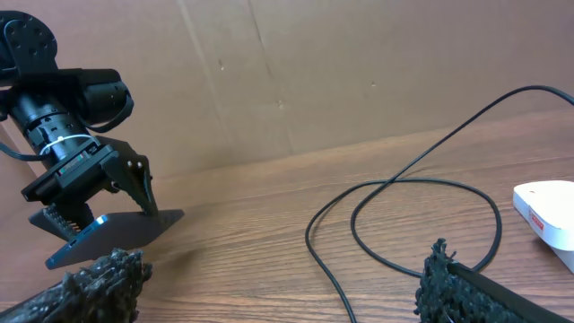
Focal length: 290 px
Input: how much distance between gripper fingers and the socket strip at (547, 211)
Output: 29.1 cm
